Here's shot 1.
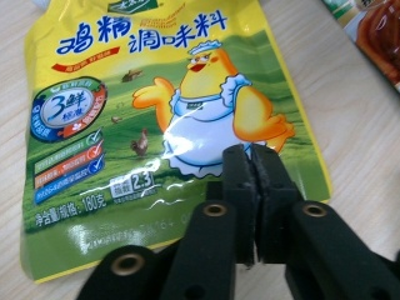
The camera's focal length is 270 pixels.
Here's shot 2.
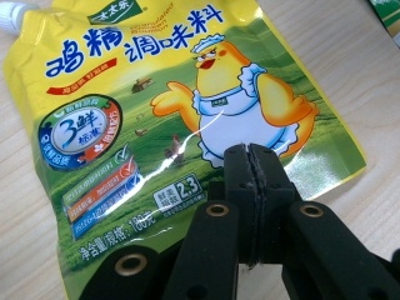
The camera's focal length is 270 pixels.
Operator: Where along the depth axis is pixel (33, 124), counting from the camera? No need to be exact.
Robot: 14 cm
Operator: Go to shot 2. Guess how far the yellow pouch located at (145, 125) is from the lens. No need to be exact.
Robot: 12 cm
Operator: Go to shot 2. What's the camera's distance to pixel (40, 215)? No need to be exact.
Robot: 14 cm
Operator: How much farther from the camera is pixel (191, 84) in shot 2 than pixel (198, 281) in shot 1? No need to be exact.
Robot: 8 cm
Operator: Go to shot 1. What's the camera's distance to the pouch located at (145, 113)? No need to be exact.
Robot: 13 cm
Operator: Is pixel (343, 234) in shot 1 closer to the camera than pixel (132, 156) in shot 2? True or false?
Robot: true
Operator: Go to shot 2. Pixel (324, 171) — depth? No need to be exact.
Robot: 11 cm
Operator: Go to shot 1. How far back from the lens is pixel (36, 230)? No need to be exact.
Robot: 12 cm
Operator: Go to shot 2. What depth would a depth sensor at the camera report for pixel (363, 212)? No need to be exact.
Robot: 11 cm
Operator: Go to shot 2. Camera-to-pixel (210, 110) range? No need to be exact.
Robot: 12 cm
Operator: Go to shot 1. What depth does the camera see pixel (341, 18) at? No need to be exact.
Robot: 16 cm
